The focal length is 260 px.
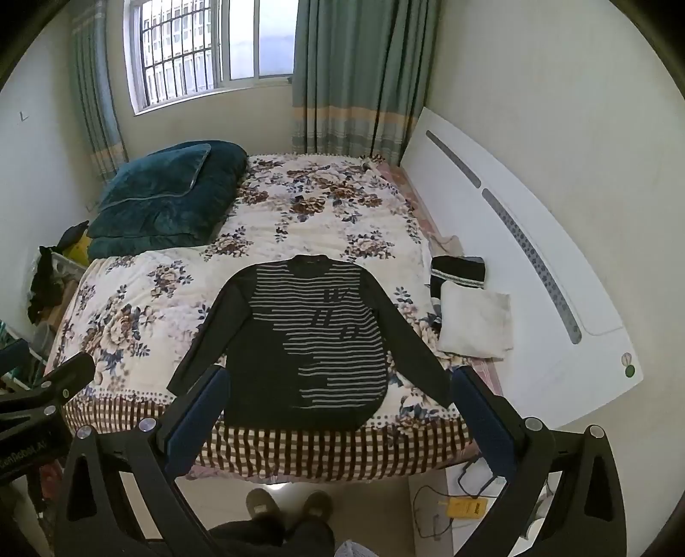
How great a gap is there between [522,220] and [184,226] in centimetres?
131.1

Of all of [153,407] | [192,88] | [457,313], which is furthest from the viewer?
[192,88]

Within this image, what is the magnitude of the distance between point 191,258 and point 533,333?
4.272 ft

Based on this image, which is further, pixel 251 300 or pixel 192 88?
pixel 192 88

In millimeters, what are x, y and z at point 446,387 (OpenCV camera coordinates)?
(330, 297, 732)

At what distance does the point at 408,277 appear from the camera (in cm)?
99.3

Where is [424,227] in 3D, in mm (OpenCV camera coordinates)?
(420, -315, 1227)

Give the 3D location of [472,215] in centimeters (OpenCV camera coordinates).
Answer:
(56.8, -32.4, 100.0)

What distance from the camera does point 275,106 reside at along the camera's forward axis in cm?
151.3

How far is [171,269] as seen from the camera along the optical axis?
0.941 meters

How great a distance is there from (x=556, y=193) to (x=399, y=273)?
2.178ft

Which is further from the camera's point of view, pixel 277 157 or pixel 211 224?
pixel 277 157

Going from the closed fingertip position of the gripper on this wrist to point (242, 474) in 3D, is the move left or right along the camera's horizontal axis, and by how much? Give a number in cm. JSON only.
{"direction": "left", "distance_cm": 26.8}

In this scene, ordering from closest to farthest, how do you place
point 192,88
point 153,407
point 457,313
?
1. point 153,407
2. point 457,313
3. point 192,88

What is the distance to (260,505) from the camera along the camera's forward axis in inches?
30.78

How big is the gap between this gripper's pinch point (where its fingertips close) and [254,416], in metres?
0.633

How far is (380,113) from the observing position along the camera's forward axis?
1536 millimetres

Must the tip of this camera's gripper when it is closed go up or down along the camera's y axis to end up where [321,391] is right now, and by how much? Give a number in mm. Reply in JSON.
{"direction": "down", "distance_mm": 244}

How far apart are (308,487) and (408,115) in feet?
7.396

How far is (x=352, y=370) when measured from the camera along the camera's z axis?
75.4cm

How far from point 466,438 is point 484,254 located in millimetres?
673

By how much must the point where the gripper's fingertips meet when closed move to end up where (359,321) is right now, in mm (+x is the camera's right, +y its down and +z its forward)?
(64, 61, 732)

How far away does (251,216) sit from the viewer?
1.167 metres

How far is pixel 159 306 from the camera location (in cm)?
82.3

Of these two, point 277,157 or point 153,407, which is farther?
point 277,157

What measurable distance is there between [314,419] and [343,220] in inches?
33.49

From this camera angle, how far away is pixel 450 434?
2.127 feet
